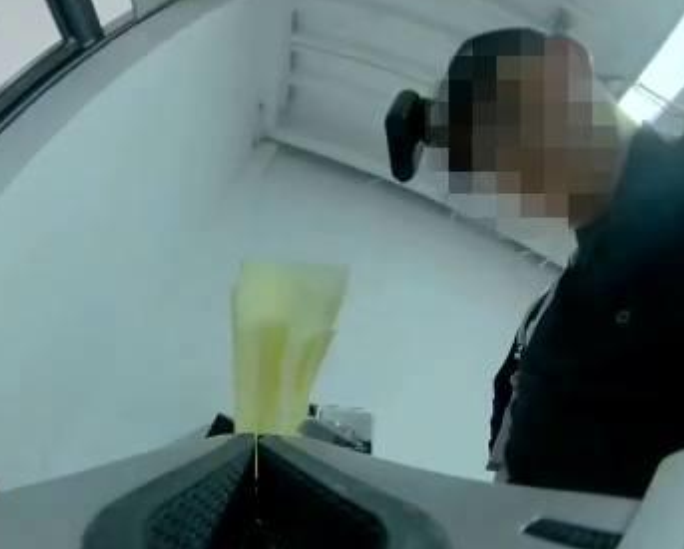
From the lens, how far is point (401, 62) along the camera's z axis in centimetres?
159.5

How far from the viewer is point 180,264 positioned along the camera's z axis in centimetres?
143.5

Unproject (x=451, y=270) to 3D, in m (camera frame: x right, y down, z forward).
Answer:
(0.676, -0.027, 1.909)

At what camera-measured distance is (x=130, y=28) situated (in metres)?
0.740

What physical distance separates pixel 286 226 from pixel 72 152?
1231 mm

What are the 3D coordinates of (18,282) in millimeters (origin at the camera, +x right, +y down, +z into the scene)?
(-813, 10, 485)

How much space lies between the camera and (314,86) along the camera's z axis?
5.927ft

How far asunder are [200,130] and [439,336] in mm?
1608

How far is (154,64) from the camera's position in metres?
0.730

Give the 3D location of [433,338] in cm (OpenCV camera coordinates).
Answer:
(51.0, 34.2, 168.4)

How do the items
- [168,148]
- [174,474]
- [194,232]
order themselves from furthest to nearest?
1. [194,232]
2. [168,148]
3. [174,474]

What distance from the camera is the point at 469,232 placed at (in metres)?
2.089

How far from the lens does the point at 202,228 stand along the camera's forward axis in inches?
61.63

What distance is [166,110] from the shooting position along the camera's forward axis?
2.925ft

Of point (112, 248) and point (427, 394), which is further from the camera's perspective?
point (427, 394)

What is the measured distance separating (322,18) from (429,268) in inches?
61.10

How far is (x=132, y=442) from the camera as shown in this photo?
0.999 meters

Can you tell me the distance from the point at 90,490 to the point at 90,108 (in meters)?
0.930

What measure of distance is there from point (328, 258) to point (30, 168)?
142.6 cm

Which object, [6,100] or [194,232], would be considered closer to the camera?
[6,100]

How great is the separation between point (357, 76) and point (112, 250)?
167.7 cm

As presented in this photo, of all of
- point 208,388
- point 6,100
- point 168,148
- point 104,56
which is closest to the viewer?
point 6,100
